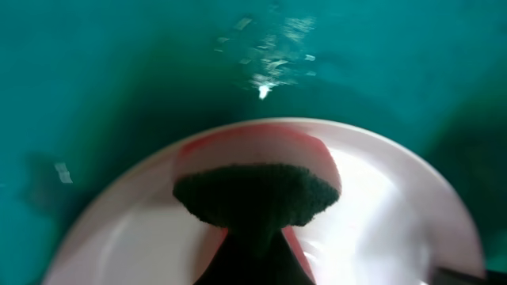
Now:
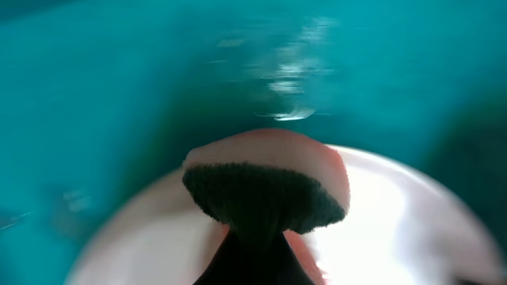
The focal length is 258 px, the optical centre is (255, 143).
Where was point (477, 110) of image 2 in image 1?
[476, 108]
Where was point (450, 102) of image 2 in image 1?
[453, 98]
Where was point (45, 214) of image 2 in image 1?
[24, 187]
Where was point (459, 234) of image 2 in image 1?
[449, 225]
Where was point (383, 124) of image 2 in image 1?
[390, 115]
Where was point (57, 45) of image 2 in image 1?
out of view
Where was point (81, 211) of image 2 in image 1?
[68, 185]
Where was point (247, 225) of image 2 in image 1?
on the gripper
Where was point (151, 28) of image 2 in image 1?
out of view
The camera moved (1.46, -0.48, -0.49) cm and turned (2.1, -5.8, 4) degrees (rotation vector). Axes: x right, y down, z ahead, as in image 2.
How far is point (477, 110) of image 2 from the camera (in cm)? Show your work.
Match in image 1: (476, 108)
Lens distortion: small
Corrected for the turn = (476, 108) rotated by (-2.1, 5.8, -4) degrees = (521, 97)
Parallax in x = 521 - 477 = 44 px
Pixels from centre = 521 - 255 = 266 px
Depth = (focal length · move right - pixels from centre · move ahead) / parallax = (258 · 1.46 - 266 · (-0.49)) / 44 = (376.68 - (-130.34)) / 44 = 507.02 / 44 = 11.5 cm
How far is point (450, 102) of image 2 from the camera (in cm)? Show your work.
Match in image 1: (453, 98)
Lens distortion: small
Corrected for the turn = (453, 98) rotated by (-2.1, 5.8, -4) degrees = (493, 88)
Parallax in x = 493 - 450 = 43 px
Pixels from centre = 493 - 255 = 238 px
Depth = (focal length · move right - pixels from centre · move ahead) / parallax = (258 · 1.46 - 238 · (-0.49)) / 43 = (376.68 - (-116.62)) / 43 = 493.3 / 43 = 11.5 cm
